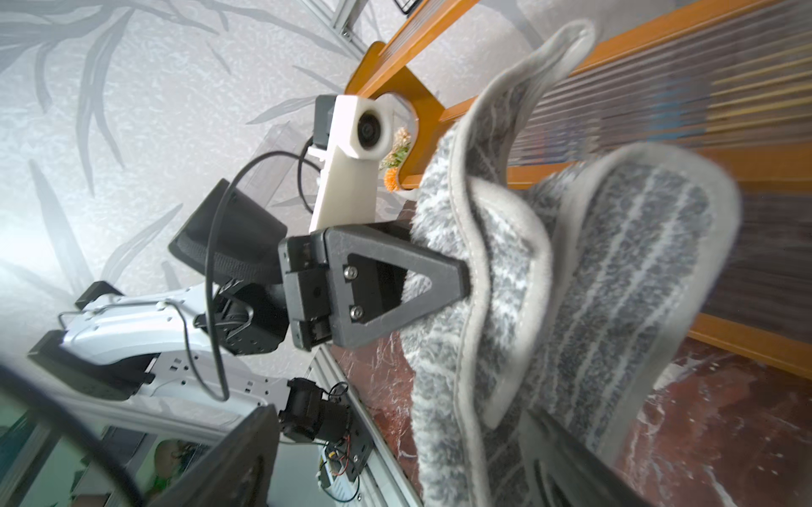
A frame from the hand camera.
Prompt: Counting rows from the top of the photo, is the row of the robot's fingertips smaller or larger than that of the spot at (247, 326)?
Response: larger

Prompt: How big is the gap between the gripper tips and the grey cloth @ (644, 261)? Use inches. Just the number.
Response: 4.0

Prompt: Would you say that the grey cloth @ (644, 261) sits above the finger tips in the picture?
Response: yes

